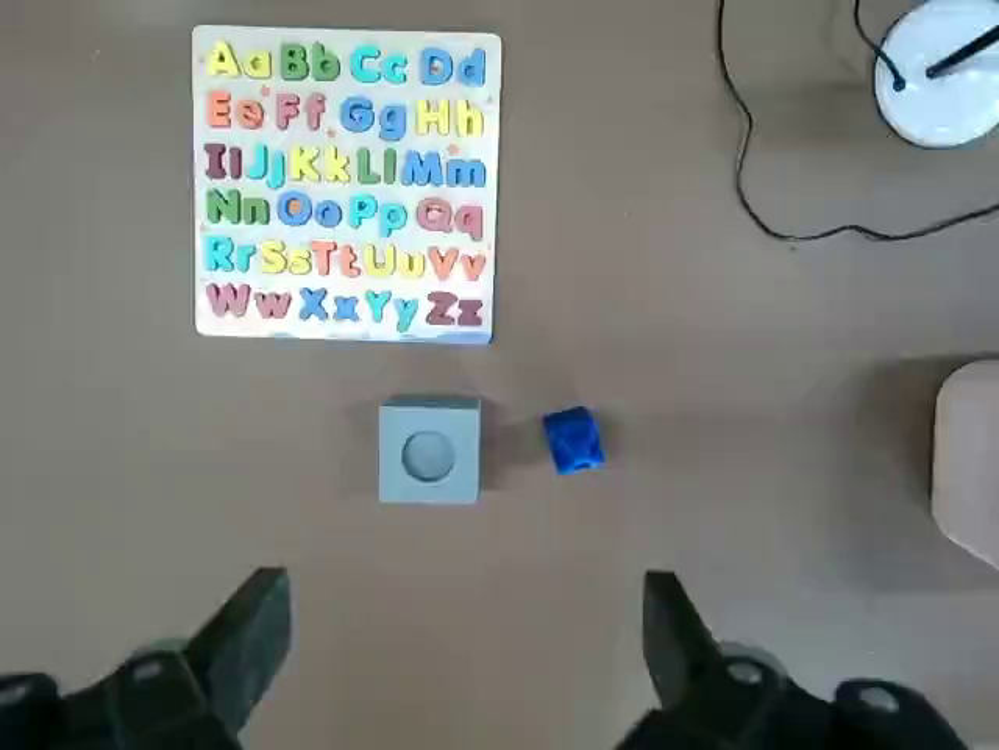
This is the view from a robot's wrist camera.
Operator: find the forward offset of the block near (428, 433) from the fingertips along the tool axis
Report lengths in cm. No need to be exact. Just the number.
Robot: 40
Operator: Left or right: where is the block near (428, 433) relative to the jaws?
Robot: left
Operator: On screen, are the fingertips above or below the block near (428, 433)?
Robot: below
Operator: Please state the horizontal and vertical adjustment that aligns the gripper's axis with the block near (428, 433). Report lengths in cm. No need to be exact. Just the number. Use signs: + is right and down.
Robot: -7, 5
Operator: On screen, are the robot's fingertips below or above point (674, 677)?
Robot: above
